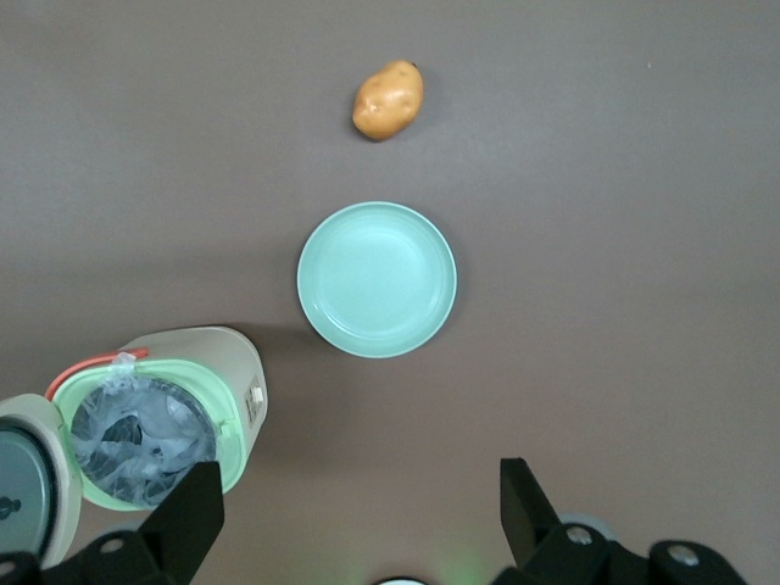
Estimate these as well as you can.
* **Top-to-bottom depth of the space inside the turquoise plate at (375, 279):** 1.3 cm
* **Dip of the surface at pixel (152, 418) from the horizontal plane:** 1°
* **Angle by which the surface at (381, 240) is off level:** 2°
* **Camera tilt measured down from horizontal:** 78°
